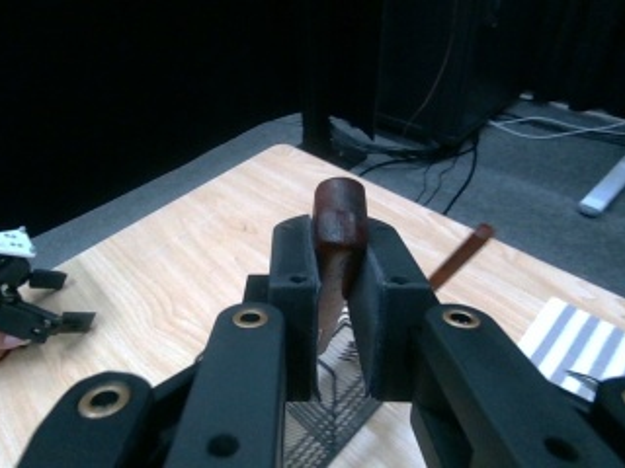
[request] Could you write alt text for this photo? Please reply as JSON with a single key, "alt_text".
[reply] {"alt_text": "A black robot gripper holds a brown-handled object above a light wooden table, with cables on the floor behind."}
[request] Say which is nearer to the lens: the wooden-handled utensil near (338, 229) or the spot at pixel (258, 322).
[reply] The spot at pixel (258, 322) is closer.
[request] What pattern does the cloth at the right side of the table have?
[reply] It has grey-blue and white stripes.
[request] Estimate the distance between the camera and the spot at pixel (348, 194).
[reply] Approximately 9.9 cm.
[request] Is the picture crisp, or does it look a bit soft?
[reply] It looks a bit soft and grainy, with the background falling into deep shadow.
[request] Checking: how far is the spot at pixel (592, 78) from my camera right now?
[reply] Estimated at 189.5 cm.
